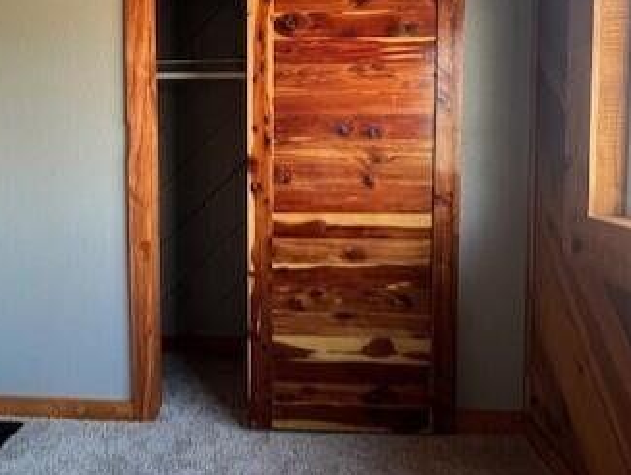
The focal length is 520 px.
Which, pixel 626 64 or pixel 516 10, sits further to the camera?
pixel 516 10

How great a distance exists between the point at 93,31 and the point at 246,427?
178 centimetres

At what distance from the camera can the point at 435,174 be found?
6.91 ft

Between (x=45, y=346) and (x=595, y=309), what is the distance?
212cm

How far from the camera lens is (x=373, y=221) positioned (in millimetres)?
2139

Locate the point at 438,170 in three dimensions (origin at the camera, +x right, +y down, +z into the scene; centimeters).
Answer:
(47, -27, 210)

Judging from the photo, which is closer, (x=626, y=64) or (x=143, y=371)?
(x=626, y=64)

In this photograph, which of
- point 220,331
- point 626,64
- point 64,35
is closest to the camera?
point 626,64

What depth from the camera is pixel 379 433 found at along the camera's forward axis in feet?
7.51

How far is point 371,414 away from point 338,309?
1.47 feet

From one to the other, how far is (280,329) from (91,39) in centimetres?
144

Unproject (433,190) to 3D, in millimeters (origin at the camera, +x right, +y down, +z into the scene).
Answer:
(453, -200, 2121)

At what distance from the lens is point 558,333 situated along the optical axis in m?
2.01

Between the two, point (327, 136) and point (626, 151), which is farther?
point (327, 136)

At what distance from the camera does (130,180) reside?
2.12 m

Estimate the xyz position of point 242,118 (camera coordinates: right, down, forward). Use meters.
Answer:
(-0.43, -0.68, 2.89)

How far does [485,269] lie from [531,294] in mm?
197

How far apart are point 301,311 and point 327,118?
2.60 feet

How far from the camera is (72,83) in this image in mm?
2053

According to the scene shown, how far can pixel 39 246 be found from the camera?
2180mm

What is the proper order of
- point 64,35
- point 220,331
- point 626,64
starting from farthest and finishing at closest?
point 220,331 → point 64,35 → point 626,64

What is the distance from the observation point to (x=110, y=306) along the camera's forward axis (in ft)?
7.34

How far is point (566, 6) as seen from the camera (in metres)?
1.83
